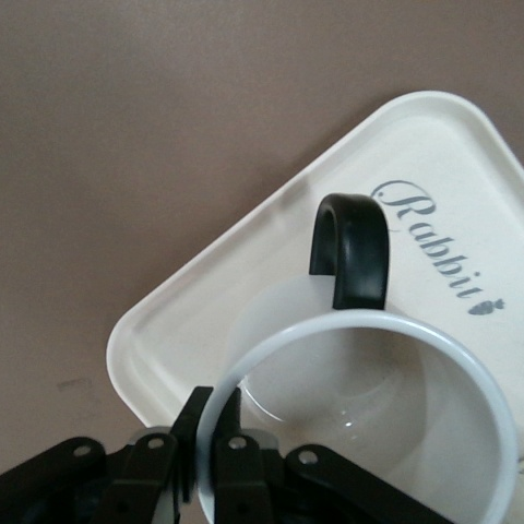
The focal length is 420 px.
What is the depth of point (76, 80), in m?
0.206
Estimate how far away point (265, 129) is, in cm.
20.5
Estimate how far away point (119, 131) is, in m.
0.209
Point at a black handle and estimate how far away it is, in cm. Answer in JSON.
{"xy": [350, 252], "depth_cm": 11.4}
